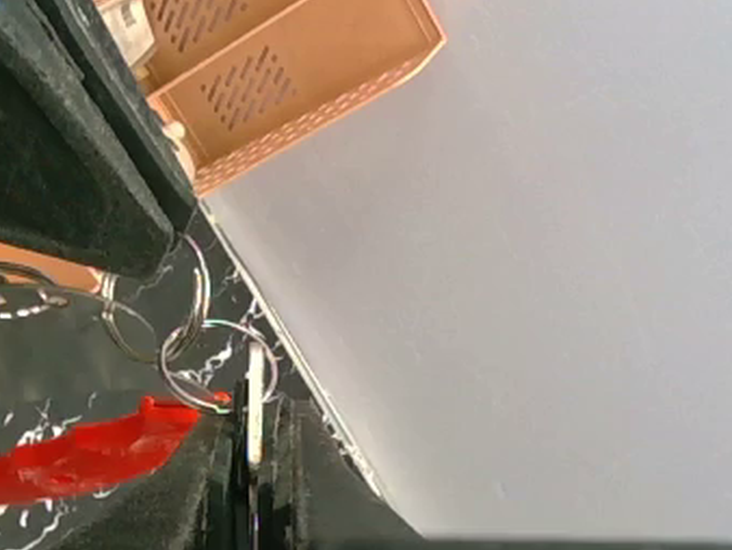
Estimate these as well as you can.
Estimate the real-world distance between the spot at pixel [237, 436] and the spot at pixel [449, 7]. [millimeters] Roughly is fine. 599 millimetres
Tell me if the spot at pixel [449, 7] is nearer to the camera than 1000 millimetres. Yep
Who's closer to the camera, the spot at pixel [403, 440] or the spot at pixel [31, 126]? The spot at pixel [31, 126]
